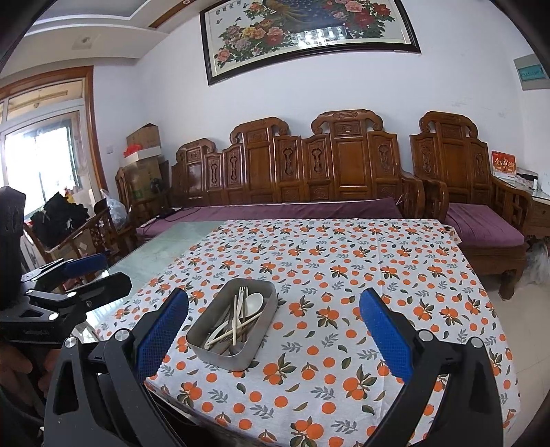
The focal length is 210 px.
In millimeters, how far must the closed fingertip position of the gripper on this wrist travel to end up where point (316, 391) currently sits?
258

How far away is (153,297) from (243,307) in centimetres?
31.3

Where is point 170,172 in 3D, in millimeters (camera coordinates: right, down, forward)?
(-1151, -664, 2098)

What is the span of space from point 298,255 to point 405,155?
122.4cm

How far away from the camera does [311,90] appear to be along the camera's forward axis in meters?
1.318

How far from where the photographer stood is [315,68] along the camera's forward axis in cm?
122.7

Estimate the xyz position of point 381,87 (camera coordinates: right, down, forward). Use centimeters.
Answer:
(77.5, -103.9, 111.3)

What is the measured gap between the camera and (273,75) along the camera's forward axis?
1.356 metres

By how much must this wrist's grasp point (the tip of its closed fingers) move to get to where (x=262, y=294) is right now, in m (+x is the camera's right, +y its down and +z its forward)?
(-0.028, 0.110, 0.355)

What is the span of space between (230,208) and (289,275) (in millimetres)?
1220

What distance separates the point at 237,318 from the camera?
412mm

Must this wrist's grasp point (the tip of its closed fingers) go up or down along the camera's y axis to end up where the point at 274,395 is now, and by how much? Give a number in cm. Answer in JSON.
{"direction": "down", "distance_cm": 22.3}

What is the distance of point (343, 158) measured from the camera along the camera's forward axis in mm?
1379

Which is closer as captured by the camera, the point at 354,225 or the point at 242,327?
the point at 242,327

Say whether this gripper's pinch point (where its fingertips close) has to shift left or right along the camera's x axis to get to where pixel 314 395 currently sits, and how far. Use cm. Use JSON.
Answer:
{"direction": "right", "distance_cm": 6.1}

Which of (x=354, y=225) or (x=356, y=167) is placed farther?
(x=356, y=167)

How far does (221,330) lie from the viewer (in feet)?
1.298

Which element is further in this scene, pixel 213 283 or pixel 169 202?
pixel 169 202

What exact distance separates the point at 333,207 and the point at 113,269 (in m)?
1.287

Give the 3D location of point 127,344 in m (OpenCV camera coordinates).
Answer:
(-0.059, 0.045, 0.061)

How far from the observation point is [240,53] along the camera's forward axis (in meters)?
1.318

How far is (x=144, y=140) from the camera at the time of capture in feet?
6.035

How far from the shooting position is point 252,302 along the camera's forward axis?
45.6 cm

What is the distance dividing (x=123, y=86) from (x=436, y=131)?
3263 millimetres

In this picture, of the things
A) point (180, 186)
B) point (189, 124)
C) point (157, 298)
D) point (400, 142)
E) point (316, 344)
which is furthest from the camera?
point (180, 186)

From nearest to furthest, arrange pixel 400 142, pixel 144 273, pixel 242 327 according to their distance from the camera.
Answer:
pixel 242 327 < pixel 144 273 < pixel 400 142

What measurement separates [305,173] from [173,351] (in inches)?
55.38
